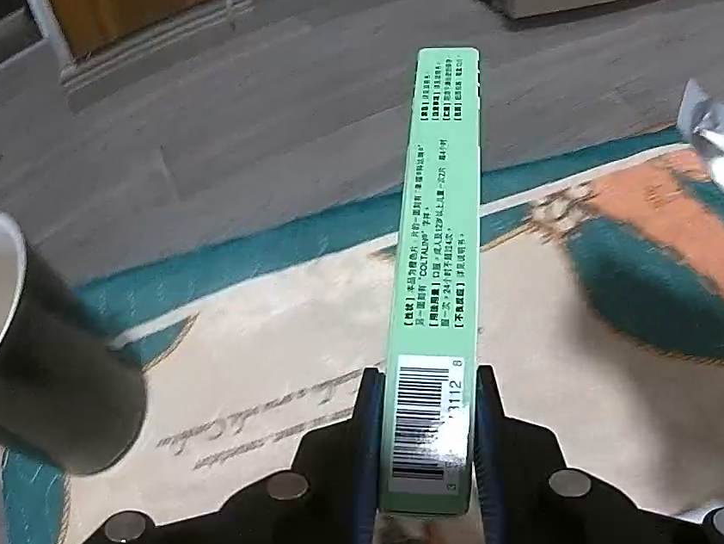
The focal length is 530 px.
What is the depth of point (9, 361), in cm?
13.7
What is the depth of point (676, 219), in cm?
30.4
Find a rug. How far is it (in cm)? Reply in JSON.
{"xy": [281, 350], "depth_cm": 25.5}
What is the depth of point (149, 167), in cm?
63.0
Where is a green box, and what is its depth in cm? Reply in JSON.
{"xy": [440, 247], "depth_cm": 12.3}
